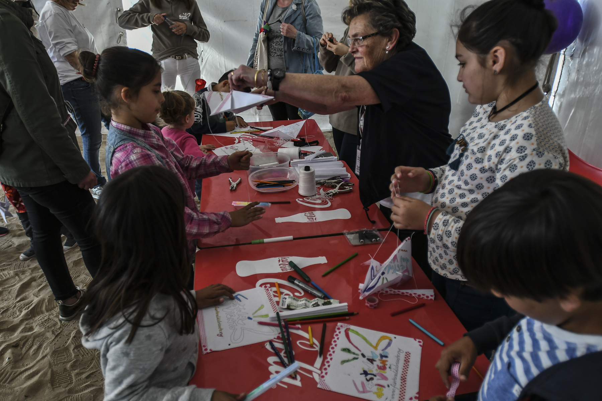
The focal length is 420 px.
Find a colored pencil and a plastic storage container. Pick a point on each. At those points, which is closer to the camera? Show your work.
Colored pencil: pixel (322, 316), depth ≈ 94.8 cm
Plastic storage container: pixel (273, 176), depth ≈ 165.1 cm
Comparison: 94.8 < 165.1
Closer to the camera: colored pencil
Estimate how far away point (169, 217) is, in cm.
80.3
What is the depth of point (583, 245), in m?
0.552
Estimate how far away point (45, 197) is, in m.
1.421
